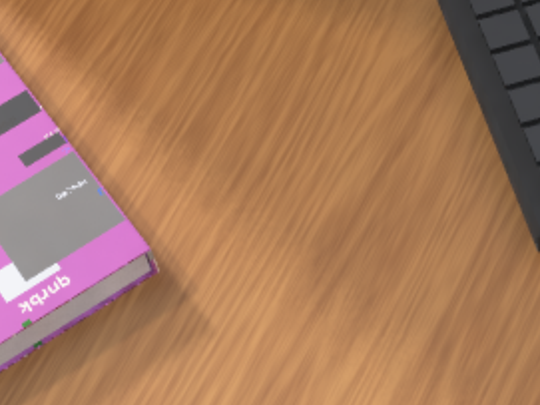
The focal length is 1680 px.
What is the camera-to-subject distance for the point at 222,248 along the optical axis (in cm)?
64.4

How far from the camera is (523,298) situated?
61.1cm

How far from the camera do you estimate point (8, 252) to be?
63.8 centimetres

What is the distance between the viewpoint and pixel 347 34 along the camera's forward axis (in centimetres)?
69.5

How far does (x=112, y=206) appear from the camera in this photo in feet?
2.11
